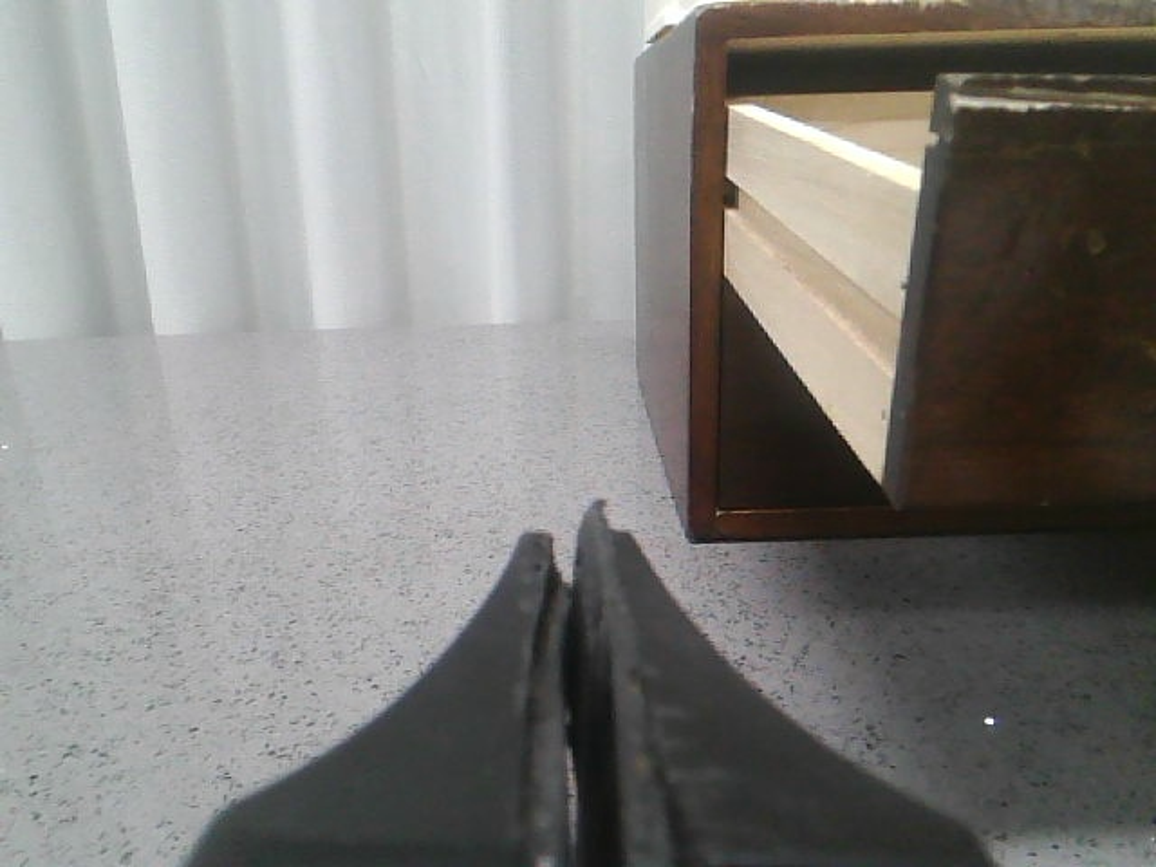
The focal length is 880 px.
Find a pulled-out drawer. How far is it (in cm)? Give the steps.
Location: (958, 302)
Edges: (940, 78), (940, 506)
Size in the image = 506 - 78 = 428 px
Actual size ≈ 7.9 cm
Depth = focal length * actual size / size in the image = 880 * 7.9 / 428 = 16.2 cm
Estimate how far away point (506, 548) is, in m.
0.382
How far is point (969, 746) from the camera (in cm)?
25.3
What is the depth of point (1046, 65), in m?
0.345
